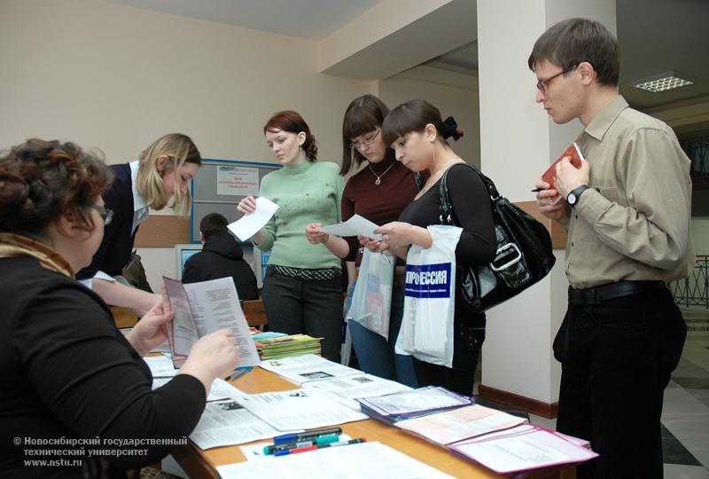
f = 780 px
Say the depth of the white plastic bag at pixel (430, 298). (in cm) Close to 210.0 centimetres.
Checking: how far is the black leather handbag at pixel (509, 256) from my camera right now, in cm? Roughly 214.7 centimetres from the viewpoint.
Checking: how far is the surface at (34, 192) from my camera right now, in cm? 142.3 centimetres from the camera.
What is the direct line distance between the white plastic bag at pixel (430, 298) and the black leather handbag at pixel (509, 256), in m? Straight line: 0.254 metres.
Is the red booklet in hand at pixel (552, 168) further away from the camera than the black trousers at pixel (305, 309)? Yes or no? no
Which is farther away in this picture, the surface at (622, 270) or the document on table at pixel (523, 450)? The surface at (622, 270) is farther.
